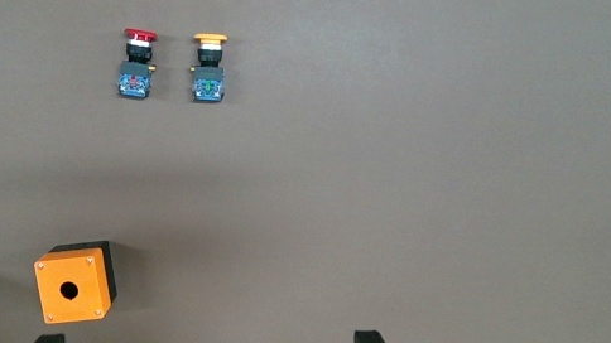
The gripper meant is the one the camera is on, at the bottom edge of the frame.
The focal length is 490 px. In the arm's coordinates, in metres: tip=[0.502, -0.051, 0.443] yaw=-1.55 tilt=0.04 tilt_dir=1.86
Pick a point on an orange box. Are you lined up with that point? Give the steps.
Orange box: at (76, 274)
Going straight down, the gripper lands at: (244, 165)
Offset right in the image ≈ -0.194 m
Offset up in the image ≈ -0.117 m
Image right, in the arm's axes = (cos(yaw), sin(yaw)) = (cos(-1.55), sin(-1.55)) = (0.021, -1.000)
Image up, in the arm's axes = (-sin(yaw), cos(yaw)) = (1.000, 0.021)
Move = offset right × image right + offset up × image up = -0.194 × (0.021, -1.000) + (-0.117) × (1.000, 0.021) = (-0.121, 0.192) m
Goal = tip + move = (0.502, -0.051) + (-0.121, 0.192) = (0.381, 0.141) m
Length of the move = √((-0.121)² + 0.192²) = 0.227 m
Lined up (within 0.02 m)? 0.227 ≥ 0.02, so no
